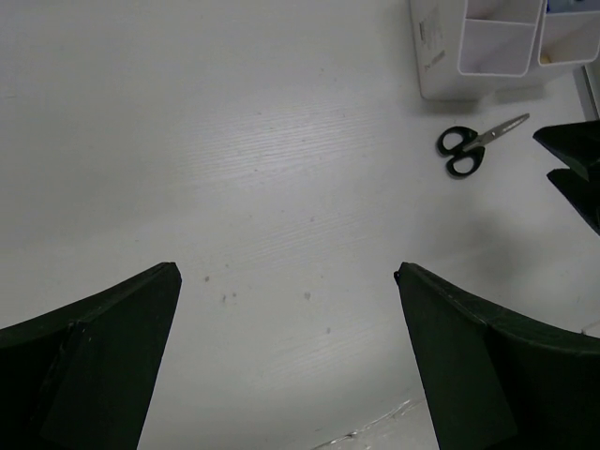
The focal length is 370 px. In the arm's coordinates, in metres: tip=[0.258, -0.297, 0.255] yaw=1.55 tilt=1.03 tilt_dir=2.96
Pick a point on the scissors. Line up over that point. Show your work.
Scissors: pixel (472, 147)
Where the gripper would land: (236, 272)
Gap right in the image ≈ 0.294 m
Gap up in the image ≈ 0.156 m
Image right, in the arm's axes = (cos(yaw), sin(yaw)) = (cos(1.55), sin(1.55)) = (0.021, 1.000)
Image up, in the arm's axes = (-sin(yaw), cos(yaw)) = (-1.000, 0.021)
Move = gap right × image right + gap up × image up = 0.294 × (0.021, 1.000) + 0.156 × (-1.000, 0.021) = (-0.150, 0.297) m
New position = tip + move = (0.258, -0.297) + (-0.150, 0.297) = (0.108, 0.000) m
Distance to move = √((-0.150)² + 0.297²) = 0.333 m
Lined up before moving (within 0.02 m)? 0.333 ≥ 0.02, so no
